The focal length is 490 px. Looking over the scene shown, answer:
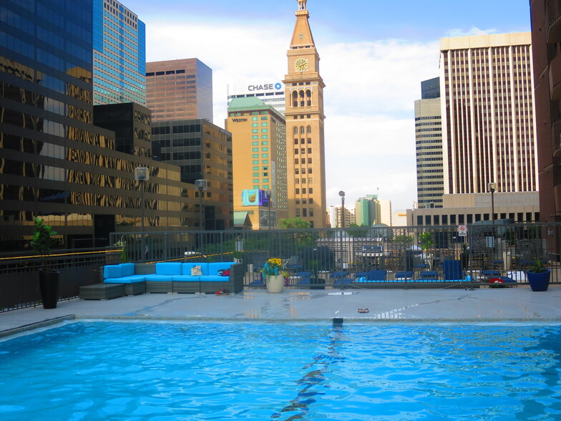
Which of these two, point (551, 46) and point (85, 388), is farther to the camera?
point (551, 46)

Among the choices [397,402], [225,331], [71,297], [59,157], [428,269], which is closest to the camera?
[397,402]

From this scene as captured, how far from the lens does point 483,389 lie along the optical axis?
290 inches

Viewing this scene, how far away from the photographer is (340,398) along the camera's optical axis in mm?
7191

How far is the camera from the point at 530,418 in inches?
247

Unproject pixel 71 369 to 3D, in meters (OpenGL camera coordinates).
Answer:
(-3.80, -2.89, -8.91)

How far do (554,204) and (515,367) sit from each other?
38342 millimetres

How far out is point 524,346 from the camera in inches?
385

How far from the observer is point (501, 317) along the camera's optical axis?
12180mm

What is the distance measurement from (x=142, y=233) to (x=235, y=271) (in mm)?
4389

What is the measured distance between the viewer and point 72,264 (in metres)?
17.8

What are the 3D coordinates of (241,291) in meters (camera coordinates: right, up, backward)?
(-1.50, -3.13, -18.84)

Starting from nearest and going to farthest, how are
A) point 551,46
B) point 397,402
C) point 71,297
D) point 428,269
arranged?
point 397,402
point 71,297
point 428,269
point 551,46

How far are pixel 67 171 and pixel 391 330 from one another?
7460cm

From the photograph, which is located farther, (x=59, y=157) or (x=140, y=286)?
(x=59, y=157)

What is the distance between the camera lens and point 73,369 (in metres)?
8.90

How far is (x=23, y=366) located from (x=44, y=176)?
69.0 metres

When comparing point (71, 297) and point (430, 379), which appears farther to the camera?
point (71, 297)

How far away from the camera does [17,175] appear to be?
66438mm

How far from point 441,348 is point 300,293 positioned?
8.73m

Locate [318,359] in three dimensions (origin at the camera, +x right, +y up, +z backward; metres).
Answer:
(0.71, -2.78, -9.09)

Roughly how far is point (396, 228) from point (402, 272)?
2626 millimetres

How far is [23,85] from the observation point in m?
68.5
